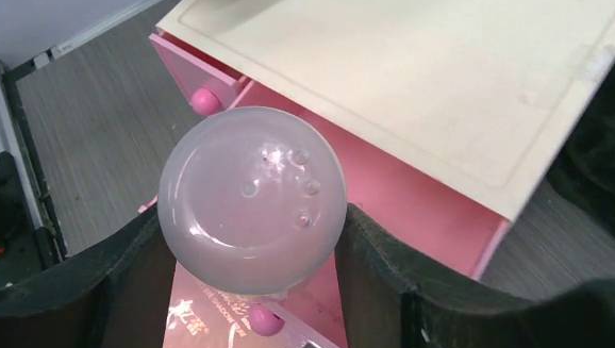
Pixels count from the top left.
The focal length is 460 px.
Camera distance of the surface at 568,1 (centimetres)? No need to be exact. 25 centimetres.
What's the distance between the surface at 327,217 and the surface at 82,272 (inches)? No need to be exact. Estimated: 2 inches.
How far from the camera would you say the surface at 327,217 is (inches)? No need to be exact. Maybe 5 inches.
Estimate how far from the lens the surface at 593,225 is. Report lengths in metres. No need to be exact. That's 0.43 metres.
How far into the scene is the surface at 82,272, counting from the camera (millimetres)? About 82 millimetres from the camera.
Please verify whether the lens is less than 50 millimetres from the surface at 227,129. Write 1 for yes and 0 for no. 0
